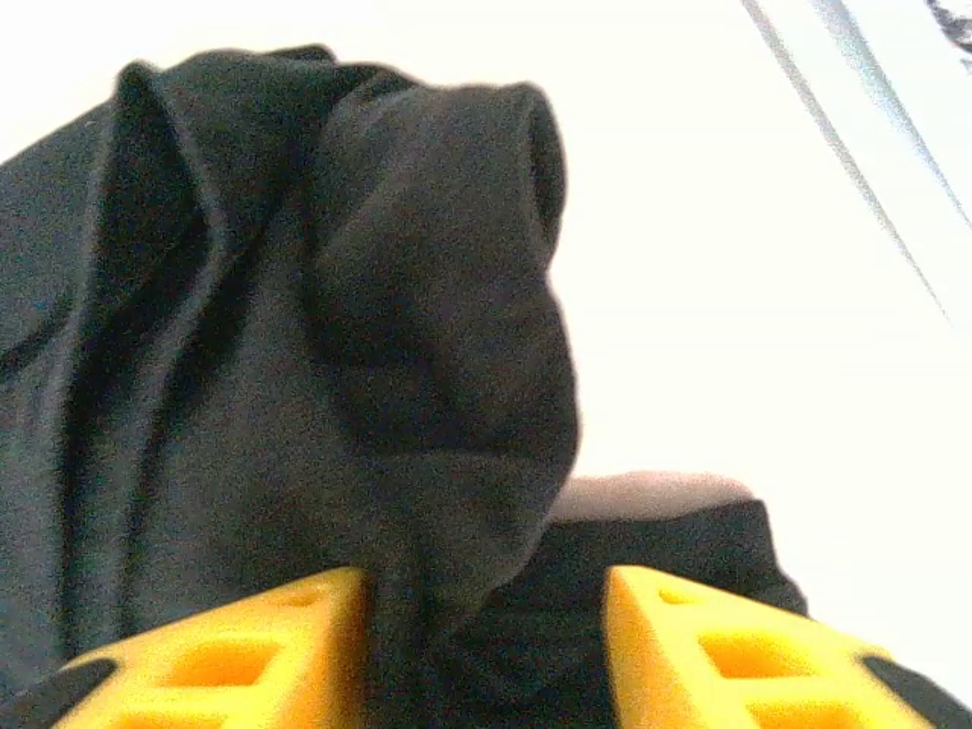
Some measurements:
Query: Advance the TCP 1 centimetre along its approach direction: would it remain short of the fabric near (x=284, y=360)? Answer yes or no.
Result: yes
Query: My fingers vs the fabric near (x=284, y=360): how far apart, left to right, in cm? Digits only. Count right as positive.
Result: -3.4
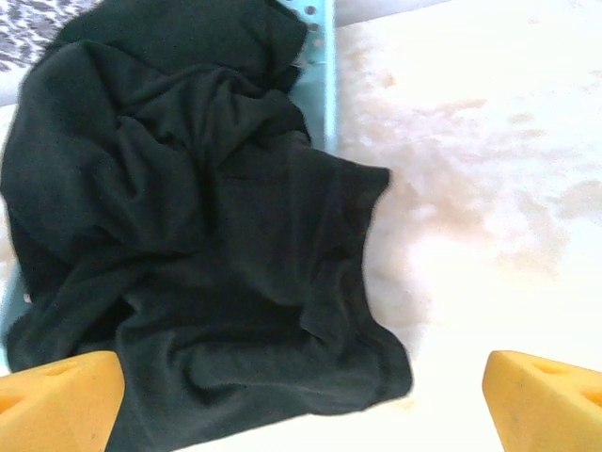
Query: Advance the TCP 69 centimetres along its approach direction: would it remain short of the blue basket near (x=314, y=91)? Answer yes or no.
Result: no
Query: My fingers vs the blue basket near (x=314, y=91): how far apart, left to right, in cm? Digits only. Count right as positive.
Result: +1.3
